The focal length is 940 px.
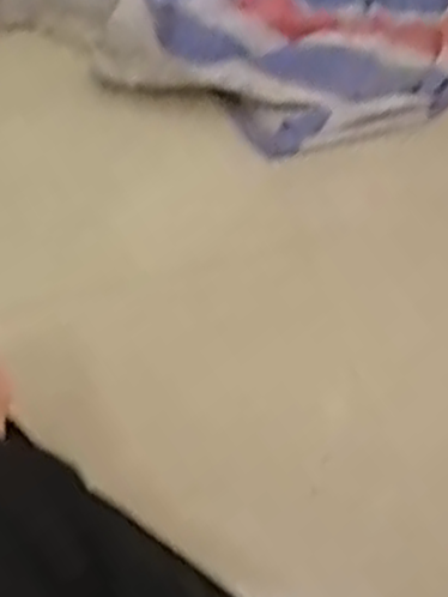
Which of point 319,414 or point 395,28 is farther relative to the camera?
point 395,28

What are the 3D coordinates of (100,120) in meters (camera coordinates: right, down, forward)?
(-0.158, -0.227, 1.203)

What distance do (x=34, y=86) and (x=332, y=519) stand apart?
2.352 ft

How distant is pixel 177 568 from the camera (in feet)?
2.123

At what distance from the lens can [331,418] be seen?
84.7 cm

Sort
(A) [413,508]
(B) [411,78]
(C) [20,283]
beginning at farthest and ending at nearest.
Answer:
(B) [411,78], (C) [20,283], (A) [413,508]

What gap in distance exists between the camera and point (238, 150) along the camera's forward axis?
115.4 cm

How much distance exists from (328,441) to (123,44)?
0.619 meters

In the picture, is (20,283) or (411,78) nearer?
(20,283)

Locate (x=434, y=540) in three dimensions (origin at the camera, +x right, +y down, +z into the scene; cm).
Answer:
(17.7, 20.3, 80.2)

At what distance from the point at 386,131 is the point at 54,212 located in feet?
1.353

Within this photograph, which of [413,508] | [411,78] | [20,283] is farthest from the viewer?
[411,78]

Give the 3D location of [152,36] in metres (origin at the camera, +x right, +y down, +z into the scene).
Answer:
(-0.094, -0.341, 1.215)

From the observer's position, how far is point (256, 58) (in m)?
1.279

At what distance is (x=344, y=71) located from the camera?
4.024 feet

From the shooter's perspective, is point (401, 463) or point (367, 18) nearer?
point (401, 463)

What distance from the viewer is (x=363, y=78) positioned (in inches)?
47.53

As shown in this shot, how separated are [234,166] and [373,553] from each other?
50.8 cm

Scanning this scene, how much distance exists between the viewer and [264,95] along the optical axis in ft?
3.894

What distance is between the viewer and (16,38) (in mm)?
1294

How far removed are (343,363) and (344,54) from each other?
544 mm

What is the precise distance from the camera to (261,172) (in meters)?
1.136

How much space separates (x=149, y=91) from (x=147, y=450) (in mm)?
540
